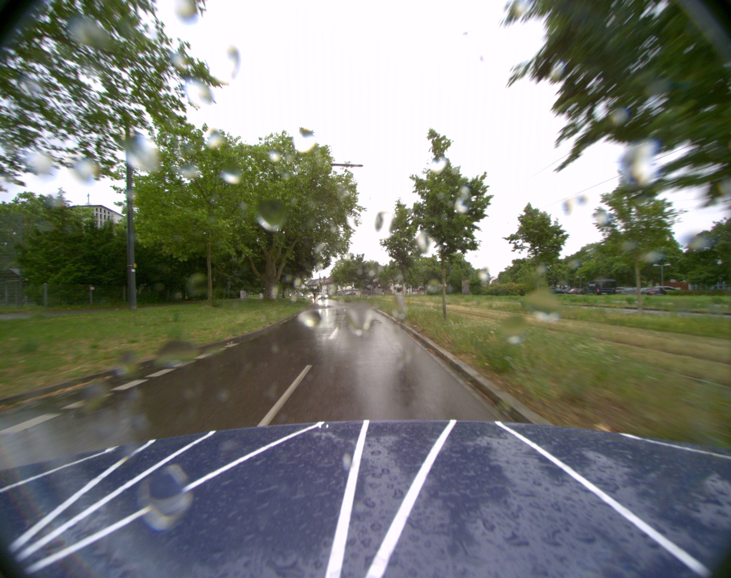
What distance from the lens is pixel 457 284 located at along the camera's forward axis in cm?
5016

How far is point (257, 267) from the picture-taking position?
30.6 m

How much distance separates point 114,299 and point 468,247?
2385 cm

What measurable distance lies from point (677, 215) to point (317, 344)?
7837 mm

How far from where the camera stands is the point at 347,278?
134 feet

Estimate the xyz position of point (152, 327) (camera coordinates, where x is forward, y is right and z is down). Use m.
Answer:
(10.00, -8.35, 1.37)

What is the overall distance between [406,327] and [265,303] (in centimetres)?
1740

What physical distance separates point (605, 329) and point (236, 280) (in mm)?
46128

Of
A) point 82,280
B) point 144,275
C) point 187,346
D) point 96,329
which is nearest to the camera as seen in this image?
point 187,346

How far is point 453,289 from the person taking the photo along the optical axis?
51.6 meters

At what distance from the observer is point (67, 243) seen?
53.7 ft

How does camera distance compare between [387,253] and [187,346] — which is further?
[387,253]

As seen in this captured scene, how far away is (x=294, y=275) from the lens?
4011 cm

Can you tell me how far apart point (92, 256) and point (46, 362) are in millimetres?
16499

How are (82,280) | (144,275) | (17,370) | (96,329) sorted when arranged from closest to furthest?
1. (17,370)
2. (96,329)
3. (82,280)
4. (144,275)

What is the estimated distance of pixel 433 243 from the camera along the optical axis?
31.7 feet

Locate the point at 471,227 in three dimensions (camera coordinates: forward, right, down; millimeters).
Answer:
(8179, 3329, -2053)

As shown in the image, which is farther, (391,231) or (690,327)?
(391,231)

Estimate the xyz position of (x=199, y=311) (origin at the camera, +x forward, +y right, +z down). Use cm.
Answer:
(1521, -992, 117)

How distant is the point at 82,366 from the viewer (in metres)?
5.73

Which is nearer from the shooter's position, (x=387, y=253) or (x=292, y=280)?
(x=387, y=253)

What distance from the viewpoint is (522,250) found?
17732mm

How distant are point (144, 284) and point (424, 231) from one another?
2327cm
